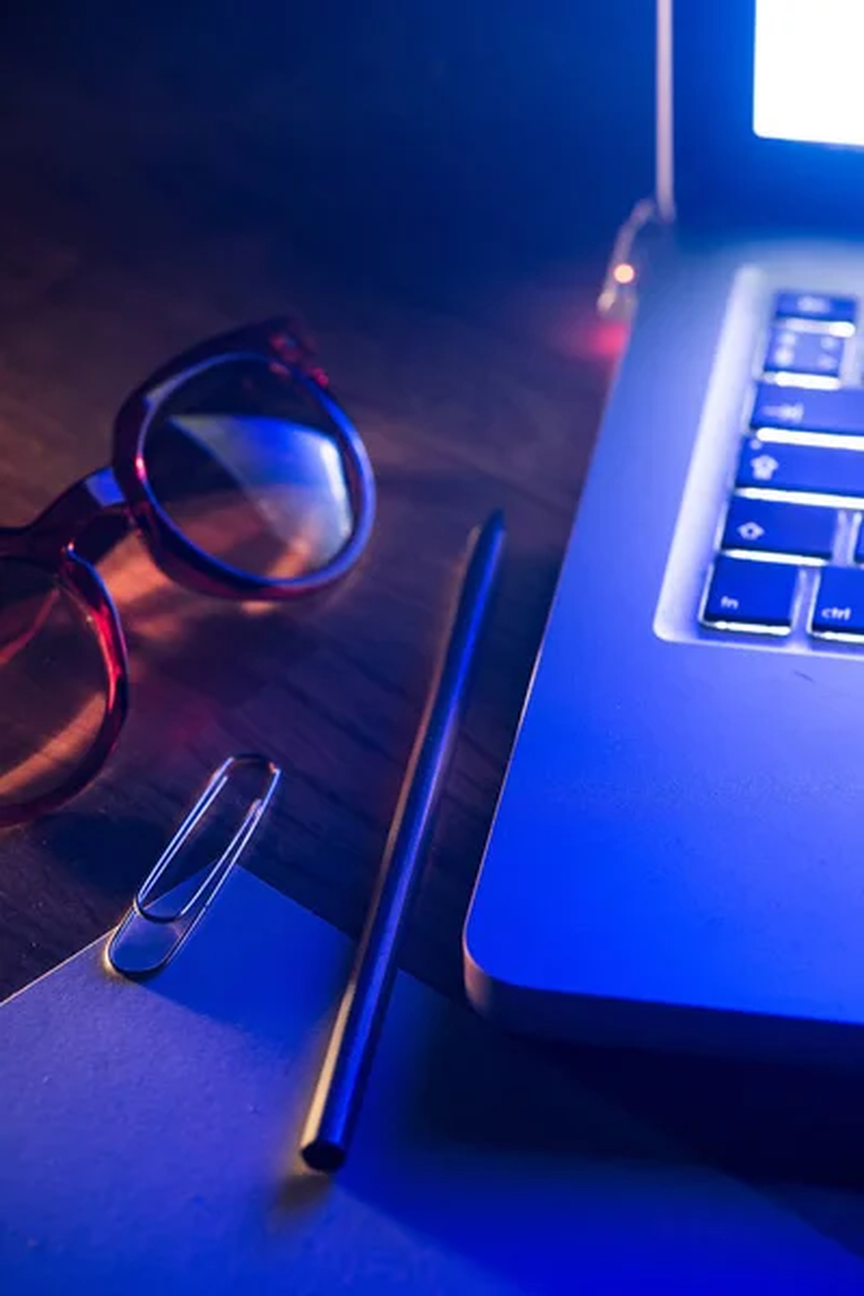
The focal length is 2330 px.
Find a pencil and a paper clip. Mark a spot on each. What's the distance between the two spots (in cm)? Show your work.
Pencil: at (405, 862), depth ≈ 42.8 cm
Paper clip: at (173, 901), depth ≈ 42.8 cm
Difference in the image plane ≈ 4.3 cm
Depth difference = 42.8 - 42.8 = 0.0 cm
Straight-line distance = sqrt(difference in the image plane^2 + depth difference^2) = sqrt(4.3^2 + 0.0^2) = 4.3 cm
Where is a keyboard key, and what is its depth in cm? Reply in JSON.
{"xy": [780, 528], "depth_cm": 45.8}
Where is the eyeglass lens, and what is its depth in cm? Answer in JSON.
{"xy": [251, 471], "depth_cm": 52.2}
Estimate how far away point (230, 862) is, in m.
0.44
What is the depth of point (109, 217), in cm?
59.5
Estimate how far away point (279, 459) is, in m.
0.53
